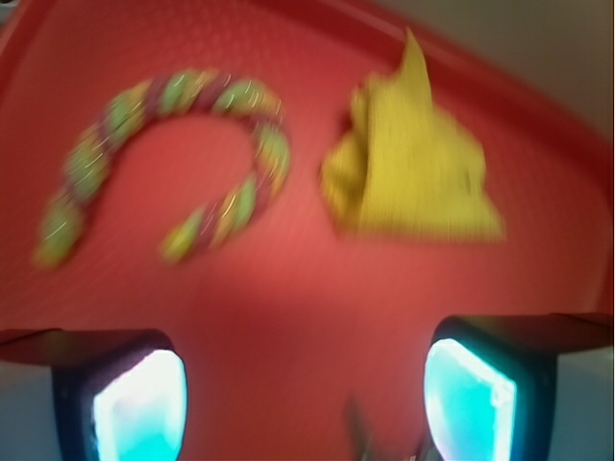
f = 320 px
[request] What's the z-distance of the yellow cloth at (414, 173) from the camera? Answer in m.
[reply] 0.171 m.
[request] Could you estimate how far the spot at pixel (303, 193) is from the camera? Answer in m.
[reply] 0.173 m.
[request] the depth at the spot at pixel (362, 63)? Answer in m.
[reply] 0.180 m.
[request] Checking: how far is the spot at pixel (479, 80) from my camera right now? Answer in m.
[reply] 0.177 m.
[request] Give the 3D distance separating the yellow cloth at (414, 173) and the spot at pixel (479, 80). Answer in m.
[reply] 0.072 m.
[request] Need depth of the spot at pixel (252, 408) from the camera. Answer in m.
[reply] 0.168 m.
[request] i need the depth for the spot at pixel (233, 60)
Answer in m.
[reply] 0.172 m.
